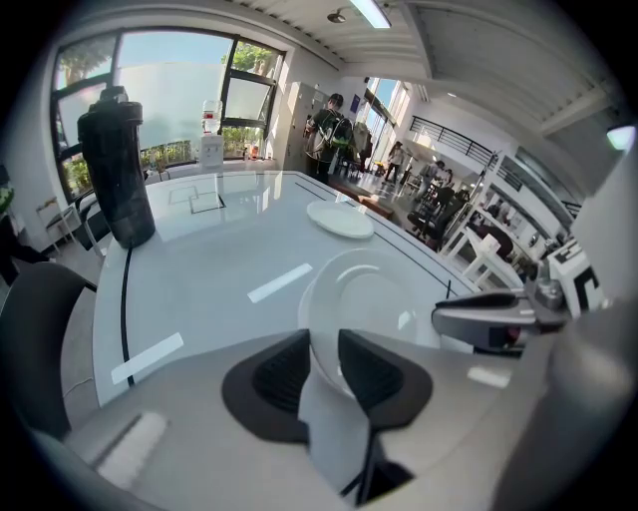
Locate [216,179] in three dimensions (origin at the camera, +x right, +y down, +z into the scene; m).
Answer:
(-0.311, -0.221, 0.356)

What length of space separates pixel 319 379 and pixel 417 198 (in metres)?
5.109

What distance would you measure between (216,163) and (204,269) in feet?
7.648

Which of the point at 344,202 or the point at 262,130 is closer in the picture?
the point at 344,202

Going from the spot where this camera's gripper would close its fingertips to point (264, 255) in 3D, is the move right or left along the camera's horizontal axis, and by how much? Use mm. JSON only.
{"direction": "left", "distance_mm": 88}

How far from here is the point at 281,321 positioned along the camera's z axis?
5.35 inches

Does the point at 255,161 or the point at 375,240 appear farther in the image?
the point at 255,161

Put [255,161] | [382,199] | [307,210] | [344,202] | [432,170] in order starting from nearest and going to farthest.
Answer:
[307,210]
[344,202]
[255,161]
[382,199]
[432,170]

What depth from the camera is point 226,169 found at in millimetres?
1919

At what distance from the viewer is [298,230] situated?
0.858 ft

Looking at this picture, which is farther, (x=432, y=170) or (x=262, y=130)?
(x=432, y=170)

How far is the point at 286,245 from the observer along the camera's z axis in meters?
0.223

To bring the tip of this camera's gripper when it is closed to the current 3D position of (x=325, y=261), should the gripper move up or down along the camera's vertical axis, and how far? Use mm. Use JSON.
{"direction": "up", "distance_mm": 43}

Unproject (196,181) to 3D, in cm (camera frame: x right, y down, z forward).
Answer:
(-35.8, -20.9, 32.4)

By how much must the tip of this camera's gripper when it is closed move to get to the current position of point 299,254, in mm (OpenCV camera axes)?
(-43, -55, 106)

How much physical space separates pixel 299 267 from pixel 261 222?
12.2 cm

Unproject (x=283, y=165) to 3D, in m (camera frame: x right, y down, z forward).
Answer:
(-0.693, -1.559, 2.333)

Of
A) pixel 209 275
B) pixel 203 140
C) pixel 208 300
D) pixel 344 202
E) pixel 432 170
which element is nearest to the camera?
pixel 208 300

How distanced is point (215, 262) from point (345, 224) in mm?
252

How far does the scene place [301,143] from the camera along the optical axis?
226.5 cm

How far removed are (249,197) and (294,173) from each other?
331 millimetres

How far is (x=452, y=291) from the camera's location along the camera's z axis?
241mm

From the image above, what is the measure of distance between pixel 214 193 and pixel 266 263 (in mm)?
264

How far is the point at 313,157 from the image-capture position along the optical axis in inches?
79.35

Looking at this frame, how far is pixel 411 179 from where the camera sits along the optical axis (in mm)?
3980

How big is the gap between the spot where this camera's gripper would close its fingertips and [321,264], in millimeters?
109

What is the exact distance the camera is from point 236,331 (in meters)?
0.116
